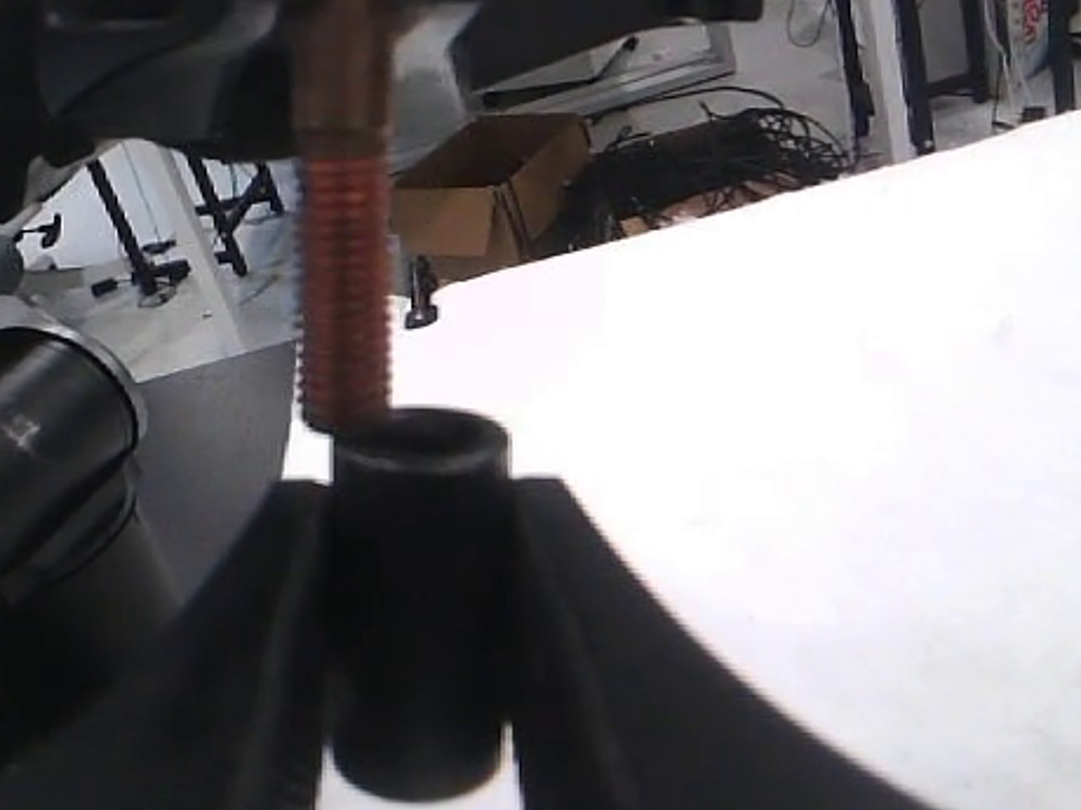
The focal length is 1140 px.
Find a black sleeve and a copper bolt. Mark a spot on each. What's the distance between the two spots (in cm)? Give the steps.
Black sleeve: at (419, 609), depth ~ 10.3 cm
Copper bolt: at (344, 294), depth ~ 11.0 cm
Gap across the image ~ 2.9 cm
Depth gap = 11.0 - 10.3 = 0.7 cm
Total distance = sqrt(gap across the image**2 + depth gap**2) = sqrt(2.9**2 + 0.7**2) = 3.0 cm
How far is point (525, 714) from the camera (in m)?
0.104
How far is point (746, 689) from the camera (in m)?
0.079
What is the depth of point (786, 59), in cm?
291.4
